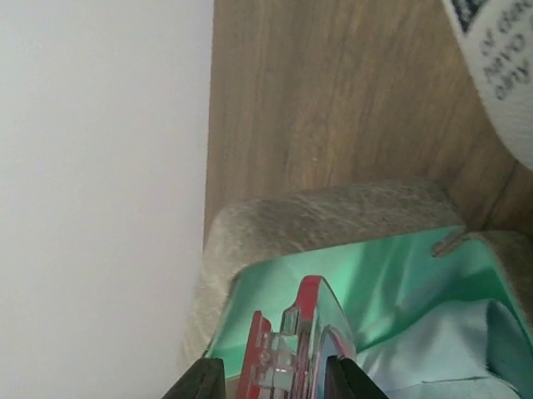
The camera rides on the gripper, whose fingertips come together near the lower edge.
Prompt: State whether the light blue cloth at x=459, y=373 appears left or right of the gripper.
Response: Right.

Prompt: Would moving the gripper 5.3 cm in its pointing direction leave it still before the light blue cloth at x=459, y=373?
Response: Nope.

